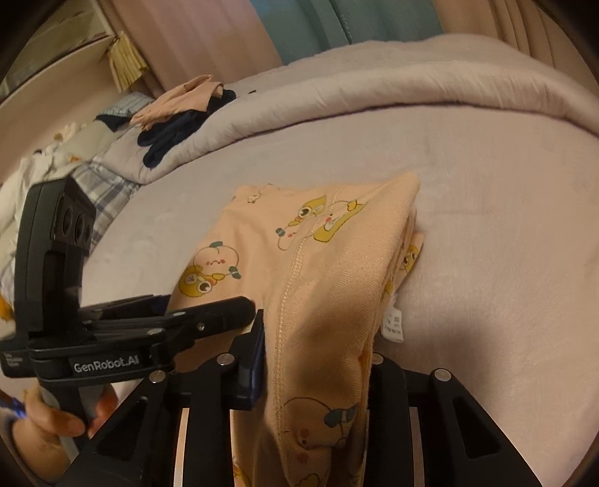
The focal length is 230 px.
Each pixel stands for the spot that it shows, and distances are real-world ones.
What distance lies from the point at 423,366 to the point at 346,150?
9.46 inches

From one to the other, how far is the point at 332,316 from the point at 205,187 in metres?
0.363

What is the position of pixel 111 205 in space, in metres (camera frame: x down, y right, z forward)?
(-0.177, -0.662, 0.586)

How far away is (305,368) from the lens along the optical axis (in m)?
0.068

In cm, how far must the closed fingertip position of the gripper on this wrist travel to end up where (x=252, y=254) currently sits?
5.9

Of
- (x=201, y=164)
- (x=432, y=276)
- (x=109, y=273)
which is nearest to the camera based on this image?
(x=432, y=276)

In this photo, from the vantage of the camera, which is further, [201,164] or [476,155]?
[201,164]

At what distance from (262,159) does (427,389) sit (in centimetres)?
35.1

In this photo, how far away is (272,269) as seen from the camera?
15.2cm

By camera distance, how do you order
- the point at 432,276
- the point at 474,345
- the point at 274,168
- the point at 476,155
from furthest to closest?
the point at 274,168
the point at 476,155
the point at 432,276
the point at 474,345

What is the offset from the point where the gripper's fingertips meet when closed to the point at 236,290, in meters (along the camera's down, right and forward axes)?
(-0.014, -0.042, 0.015)

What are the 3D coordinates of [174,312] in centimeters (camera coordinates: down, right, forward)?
(2.8, -6.2, 9.8)

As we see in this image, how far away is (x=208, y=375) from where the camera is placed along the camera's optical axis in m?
0.067

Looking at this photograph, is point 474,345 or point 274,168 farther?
point 274,168

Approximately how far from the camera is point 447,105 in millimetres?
244

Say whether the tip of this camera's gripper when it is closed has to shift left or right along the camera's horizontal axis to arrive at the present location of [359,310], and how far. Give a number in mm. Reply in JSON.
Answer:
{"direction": "right", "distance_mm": 19}

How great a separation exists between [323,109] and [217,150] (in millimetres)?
293

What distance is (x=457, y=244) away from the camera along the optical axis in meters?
0.130

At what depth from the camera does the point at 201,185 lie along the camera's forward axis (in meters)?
0.376

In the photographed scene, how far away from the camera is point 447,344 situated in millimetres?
98

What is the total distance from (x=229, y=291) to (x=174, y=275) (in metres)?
0.124

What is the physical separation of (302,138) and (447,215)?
10.11 inches

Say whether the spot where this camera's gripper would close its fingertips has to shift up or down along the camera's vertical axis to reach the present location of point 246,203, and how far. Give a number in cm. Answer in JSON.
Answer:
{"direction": "up", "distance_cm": 8.1}

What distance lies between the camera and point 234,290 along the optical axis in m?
0.145

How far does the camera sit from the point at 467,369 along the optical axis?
0.084 m

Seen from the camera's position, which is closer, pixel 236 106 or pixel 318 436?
pixel 318 436

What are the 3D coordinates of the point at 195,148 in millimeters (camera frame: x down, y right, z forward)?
(-275, -268, 499)
